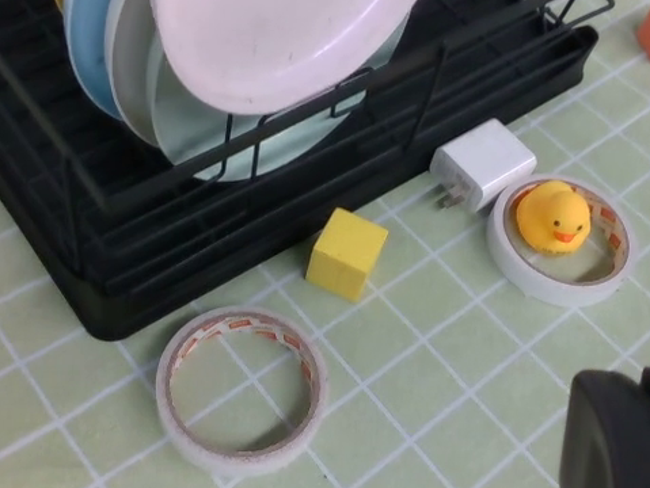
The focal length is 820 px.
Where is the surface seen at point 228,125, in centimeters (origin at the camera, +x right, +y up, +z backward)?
(-5.6, 6.9, -47.0)

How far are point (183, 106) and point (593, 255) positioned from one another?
28.7cm

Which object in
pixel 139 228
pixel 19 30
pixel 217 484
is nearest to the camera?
pixel 217 484

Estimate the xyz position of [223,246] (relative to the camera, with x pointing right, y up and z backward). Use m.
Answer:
(-0.060, -0.001, -0.479)

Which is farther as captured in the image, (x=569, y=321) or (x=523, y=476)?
(x=569, y=321)

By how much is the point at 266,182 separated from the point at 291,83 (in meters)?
0.063

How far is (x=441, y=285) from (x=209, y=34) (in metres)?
0.213

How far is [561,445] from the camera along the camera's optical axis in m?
0.469

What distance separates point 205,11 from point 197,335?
177 millimetres

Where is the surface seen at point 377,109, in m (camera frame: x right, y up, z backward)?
(0.037, 0.096, -0.576)

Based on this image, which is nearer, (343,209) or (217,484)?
(217,484)

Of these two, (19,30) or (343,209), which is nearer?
(343,209)

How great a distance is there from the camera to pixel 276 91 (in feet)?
1.555

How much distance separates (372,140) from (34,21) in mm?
258

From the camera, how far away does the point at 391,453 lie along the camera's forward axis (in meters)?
0.451

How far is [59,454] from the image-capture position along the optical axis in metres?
0.427

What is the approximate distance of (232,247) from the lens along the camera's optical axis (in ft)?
1.592

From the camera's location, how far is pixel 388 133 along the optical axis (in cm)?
55.0

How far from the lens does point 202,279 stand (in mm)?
480

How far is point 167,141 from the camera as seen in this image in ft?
1.507

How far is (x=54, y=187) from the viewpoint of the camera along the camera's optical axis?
486 mm

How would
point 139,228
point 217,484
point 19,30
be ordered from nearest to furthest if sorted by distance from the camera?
point 217,484, point 139,228, point 19,30

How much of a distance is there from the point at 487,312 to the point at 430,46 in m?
0.170
